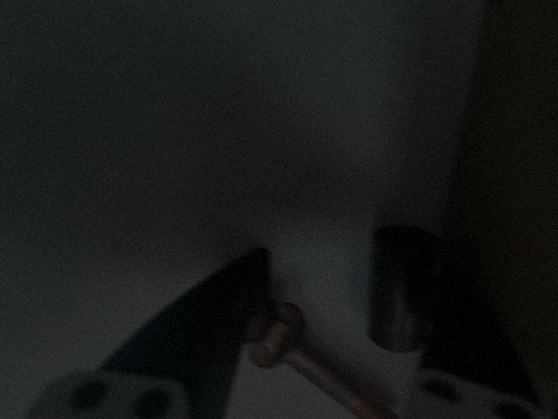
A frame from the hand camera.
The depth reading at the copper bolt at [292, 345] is 144 mm.
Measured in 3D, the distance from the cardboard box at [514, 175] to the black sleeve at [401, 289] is 48 mm.
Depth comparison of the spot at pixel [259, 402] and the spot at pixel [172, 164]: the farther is the spot at pixel [259, 402].
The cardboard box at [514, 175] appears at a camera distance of 110 mm.
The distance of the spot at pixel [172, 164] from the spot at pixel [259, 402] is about 114 mm.
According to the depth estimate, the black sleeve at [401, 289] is 128 mm from the camera.
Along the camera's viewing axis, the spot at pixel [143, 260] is 142 mm out.
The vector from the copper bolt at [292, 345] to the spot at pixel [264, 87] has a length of 91 mm.
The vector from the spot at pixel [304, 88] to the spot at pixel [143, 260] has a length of 83 mm.
